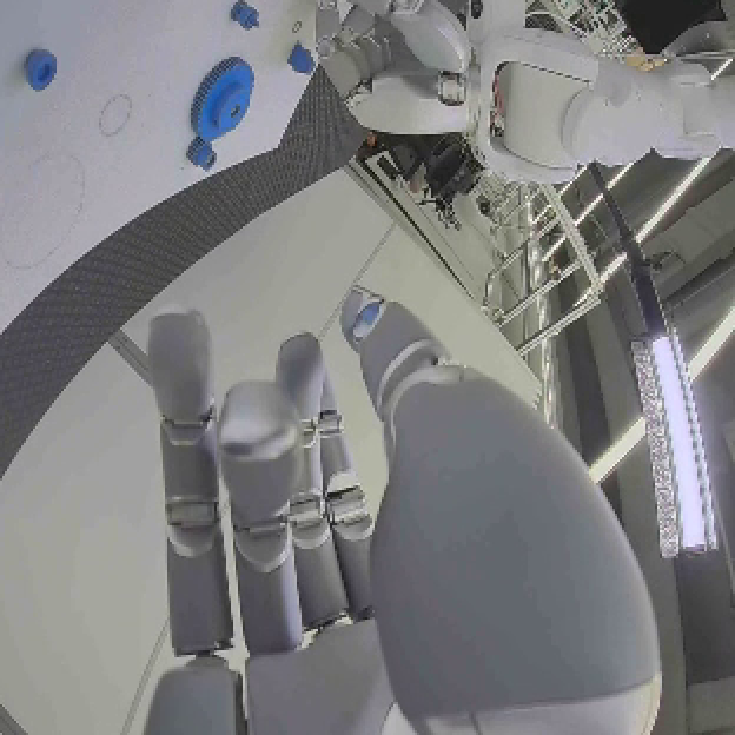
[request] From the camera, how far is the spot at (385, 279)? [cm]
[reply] 151.5 centimeters
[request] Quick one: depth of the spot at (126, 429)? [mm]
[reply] 1033 millimeters
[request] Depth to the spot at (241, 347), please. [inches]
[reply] 49.8 inches
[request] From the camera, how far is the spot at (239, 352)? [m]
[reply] 1.259 meters
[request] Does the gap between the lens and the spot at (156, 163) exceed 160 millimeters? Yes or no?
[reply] yes
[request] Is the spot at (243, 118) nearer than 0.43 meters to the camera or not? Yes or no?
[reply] yes
